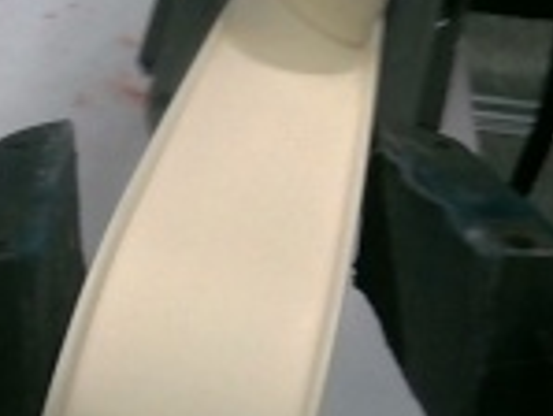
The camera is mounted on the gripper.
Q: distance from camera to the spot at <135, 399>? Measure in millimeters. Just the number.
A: 71
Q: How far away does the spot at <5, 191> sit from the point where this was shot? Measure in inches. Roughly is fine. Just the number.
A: 3
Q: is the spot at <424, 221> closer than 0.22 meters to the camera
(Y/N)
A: Y
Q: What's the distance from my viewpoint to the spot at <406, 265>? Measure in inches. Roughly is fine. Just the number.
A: 4
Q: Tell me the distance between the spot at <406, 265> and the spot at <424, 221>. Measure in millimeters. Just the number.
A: 7
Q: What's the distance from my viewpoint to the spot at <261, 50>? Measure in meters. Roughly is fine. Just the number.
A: 0.12
